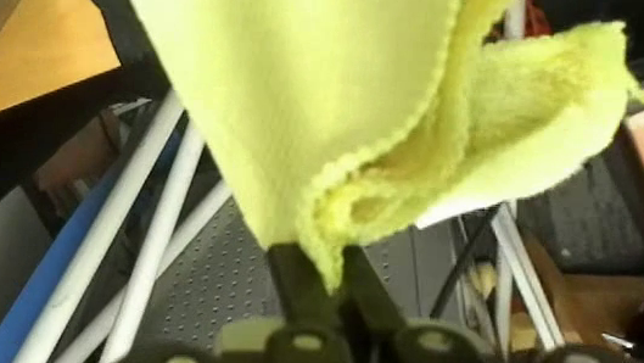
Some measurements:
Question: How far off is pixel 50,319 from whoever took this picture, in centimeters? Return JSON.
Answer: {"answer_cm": 98.9}

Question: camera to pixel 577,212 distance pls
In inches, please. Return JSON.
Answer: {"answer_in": 72.5}

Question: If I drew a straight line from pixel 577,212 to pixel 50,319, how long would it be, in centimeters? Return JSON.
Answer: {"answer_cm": 116.7}

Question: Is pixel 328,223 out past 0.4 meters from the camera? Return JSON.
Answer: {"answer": false}

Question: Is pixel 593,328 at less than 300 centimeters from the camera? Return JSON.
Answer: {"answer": true}

